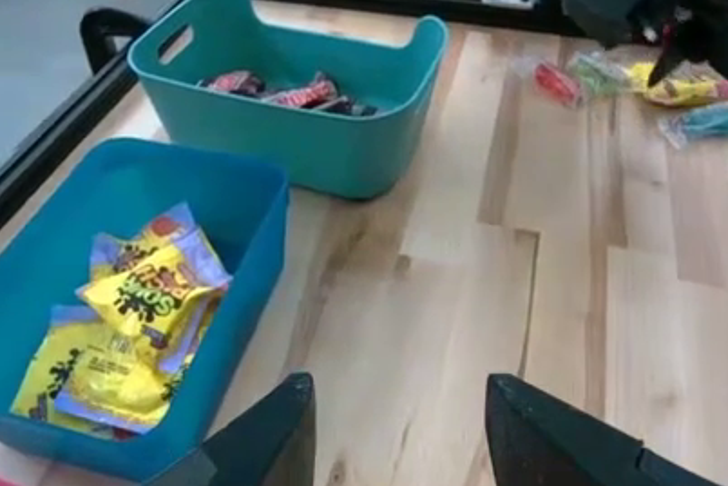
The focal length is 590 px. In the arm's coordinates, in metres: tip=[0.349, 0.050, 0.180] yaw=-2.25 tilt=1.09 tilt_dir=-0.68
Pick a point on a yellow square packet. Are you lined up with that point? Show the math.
Yellow square packet: pixel (145, 300)
Spot straight below the gripper: below the picture
Gap right in the picture ≈ -0.114 m
Gap up in the picture ≈ 0.138 m
Picture right, in the arm's axes = (cos(yaw), sin(yaw)) = (cos(-2.25), sin(-2.25)) = (-0.628, -0.778)
Picture up, in the arm's axes = (-sin(yaw), cos(yaw)) = (0.778, -0.628)
Move = gap right × picture right + gap up × picture up = -0.114 × (-0.628, -0.778) + 0.138 × (0.778, -0.628) = (0.179, 0.002) m
Target = tip + move = (0.349, 0.050) + (0.179, 0.002) = (0.528, 0.052) m
Length of the move = √(0.179² + 0.002²) = 0.179 m
Lined up (within 0.02 m)? 0.179 ≥ 0.02, so no
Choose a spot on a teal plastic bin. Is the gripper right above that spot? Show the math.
Teal plastic bin: pixel (136, 174)
Spot straight below the gripper: below the picture
Gap right in the picture ≈ -0.146 m
Gap up in the picture ≈ 0.246 m
Picture right, in the arm's axes = (cos(yaw), sin(yaw)) = (cos(-2.25), sin(-2.25)) = (-0.628, -0.778)
Picture up, in the arm's axes = (-sin(yaw), cos(yaw)) = (0.778, -0.628)
Move = gap right × picture right + gap up × picture up = -0.146 × (-0.628, -0.778) + 0.246 × (0.778, -0.628) = (0.283, -0.041) m
Target = tip + move = (0.349, 0.050) + (0.283, -0.041) = (0.632, 0.009) m
Length of the move = √(0.283² + (-0.041)²) = 0.286 m
Lined up (within 0.02 m)? 0.286 ≥ 0.02, so no
